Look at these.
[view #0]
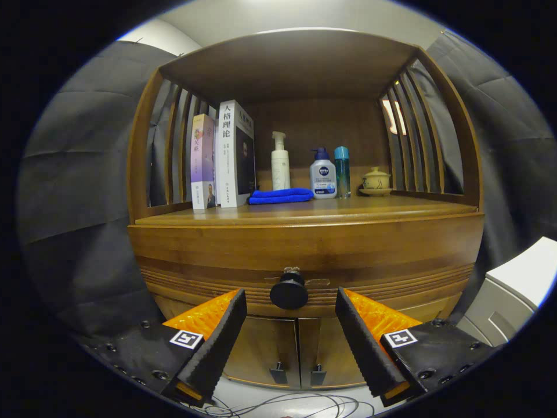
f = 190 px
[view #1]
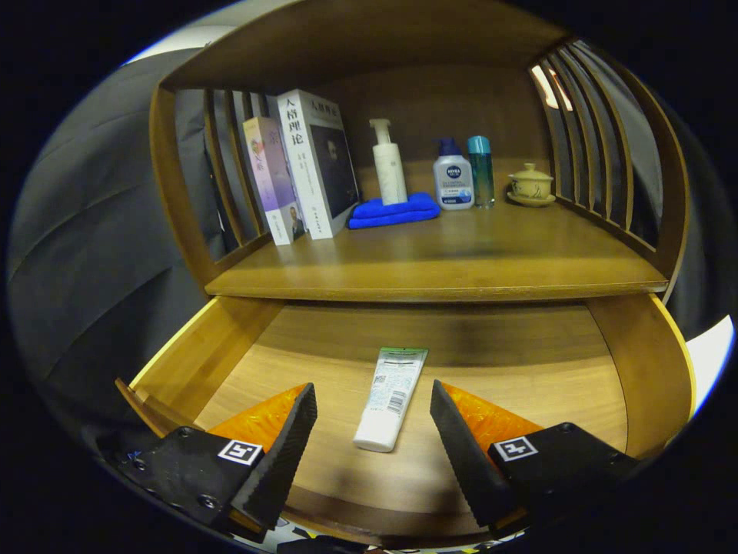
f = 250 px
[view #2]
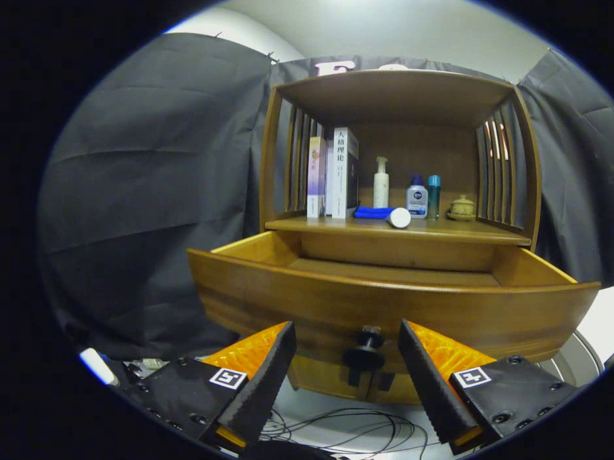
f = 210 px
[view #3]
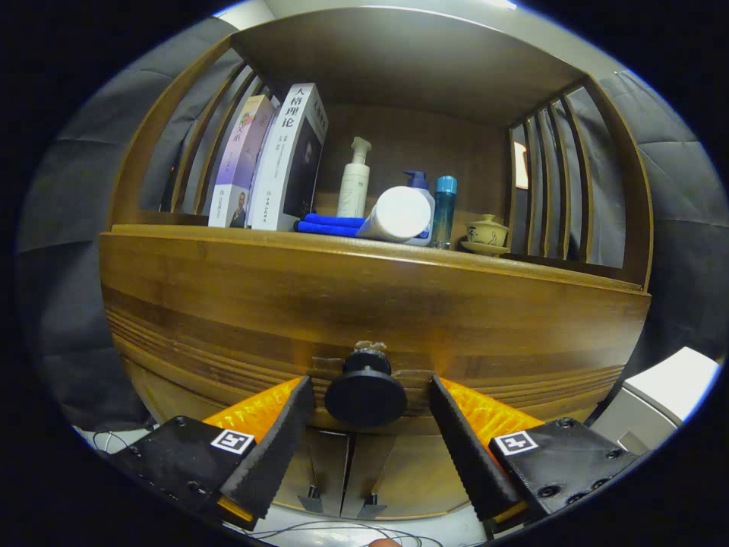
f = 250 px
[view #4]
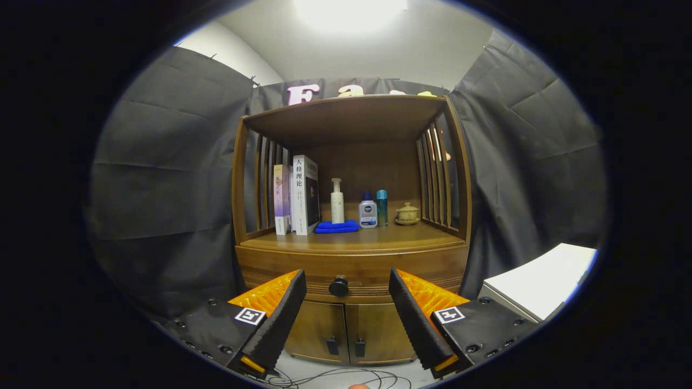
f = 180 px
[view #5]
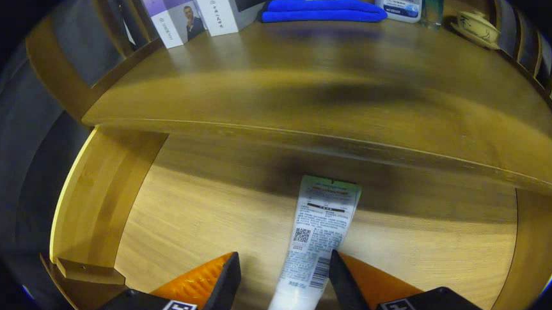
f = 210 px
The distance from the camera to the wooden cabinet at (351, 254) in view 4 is 34.0 centimetres.
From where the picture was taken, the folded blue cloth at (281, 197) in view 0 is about 39.3 centimetres away.
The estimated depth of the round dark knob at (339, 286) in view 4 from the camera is 31.3 centimetres.
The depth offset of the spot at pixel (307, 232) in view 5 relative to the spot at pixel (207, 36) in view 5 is -2.8 centimetres.
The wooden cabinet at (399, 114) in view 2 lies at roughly 53.4 centimetres from the camera.
